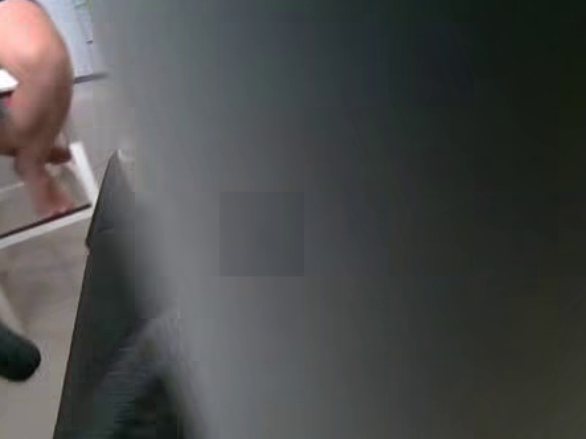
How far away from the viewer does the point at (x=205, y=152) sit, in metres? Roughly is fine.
0.06 metres

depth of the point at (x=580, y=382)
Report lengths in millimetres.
62 millimetres

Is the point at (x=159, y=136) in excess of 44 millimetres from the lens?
Yes

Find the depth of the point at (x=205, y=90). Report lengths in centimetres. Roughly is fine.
6 centimetres

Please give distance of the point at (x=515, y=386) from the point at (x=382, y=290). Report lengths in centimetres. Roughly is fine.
2 centimetres

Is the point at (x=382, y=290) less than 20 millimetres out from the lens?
No

